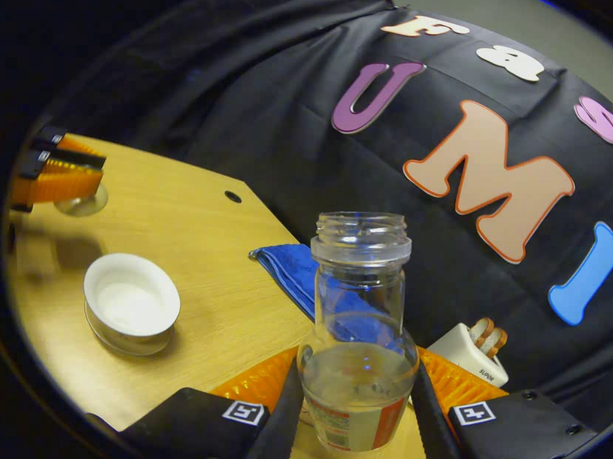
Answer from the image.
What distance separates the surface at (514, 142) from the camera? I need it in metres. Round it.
Roughly 0.37 m from the viewpoint.
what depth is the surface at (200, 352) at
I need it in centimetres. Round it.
It's roughly 21 cm from the lens.
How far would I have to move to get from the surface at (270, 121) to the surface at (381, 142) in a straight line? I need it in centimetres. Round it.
Close to 43 cm.
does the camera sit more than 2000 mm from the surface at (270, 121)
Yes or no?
no
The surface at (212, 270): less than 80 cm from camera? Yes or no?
yes
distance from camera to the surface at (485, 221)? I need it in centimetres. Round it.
Depth: 41 cm.
